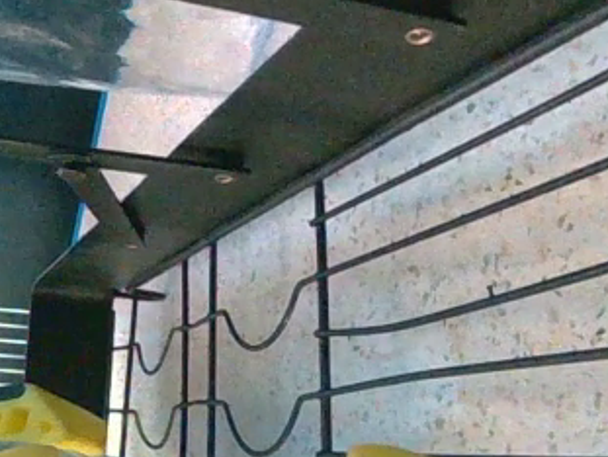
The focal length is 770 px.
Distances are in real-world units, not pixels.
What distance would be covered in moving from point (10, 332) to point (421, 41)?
2.378 ft

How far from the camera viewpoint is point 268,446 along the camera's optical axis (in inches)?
12.29

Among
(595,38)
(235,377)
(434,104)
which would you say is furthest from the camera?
(235,377)

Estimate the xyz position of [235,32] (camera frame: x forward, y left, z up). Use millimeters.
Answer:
(317, 29, 82)

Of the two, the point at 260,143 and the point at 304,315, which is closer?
the point at 260,143

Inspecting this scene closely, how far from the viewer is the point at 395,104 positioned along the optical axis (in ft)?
0.71

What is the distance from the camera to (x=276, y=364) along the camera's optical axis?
31.6 centimetres

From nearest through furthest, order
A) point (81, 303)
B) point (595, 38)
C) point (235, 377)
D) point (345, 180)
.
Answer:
point (595, 38), point (345, 180), point (235, 377), point (81, 303)

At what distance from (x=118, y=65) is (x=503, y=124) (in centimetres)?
15.9

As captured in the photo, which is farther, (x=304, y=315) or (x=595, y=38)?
(x=304, y=315)

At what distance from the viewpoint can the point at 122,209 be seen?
27.0 centimetres

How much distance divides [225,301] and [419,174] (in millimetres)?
155

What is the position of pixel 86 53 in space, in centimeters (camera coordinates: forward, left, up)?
(28.9, 8.5, 6.9)

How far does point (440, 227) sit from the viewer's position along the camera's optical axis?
0.723 ft

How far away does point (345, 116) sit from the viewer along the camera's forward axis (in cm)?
22.0

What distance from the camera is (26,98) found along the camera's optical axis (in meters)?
0.72

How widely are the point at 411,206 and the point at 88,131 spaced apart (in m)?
0.58

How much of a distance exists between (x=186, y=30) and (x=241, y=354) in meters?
0.14

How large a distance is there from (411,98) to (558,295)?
0.06m

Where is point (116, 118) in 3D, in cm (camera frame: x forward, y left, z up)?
(63.9, 16.1, 9.5)

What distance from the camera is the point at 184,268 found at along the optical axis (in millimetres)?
421

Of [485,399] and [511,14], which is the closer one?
[511,14]

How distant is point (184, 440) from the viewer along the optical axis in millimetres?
392
